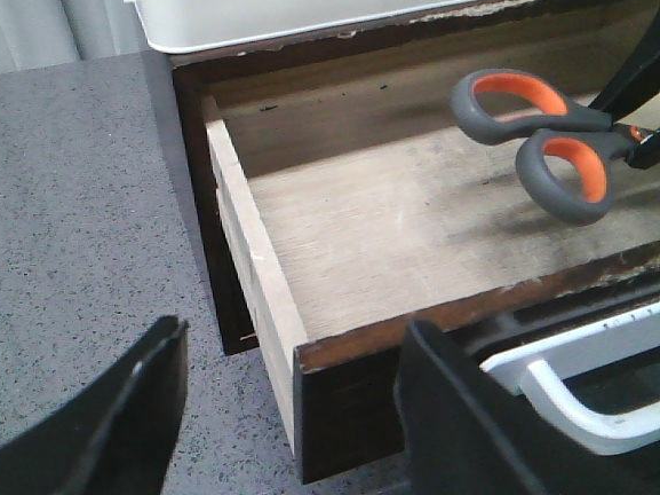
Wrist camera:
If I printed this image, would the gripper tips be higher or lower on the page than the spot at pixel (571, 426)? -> Higher
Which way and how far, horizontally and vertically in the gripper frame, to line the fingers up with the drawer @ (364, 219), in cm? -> 4.0 right, then 4.5 down
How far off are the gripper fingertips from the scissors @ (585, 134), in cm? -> 20.0
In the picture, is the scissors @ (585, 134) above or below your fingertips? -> Above
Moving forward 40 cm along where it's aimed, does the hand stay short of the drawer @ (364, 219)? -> No
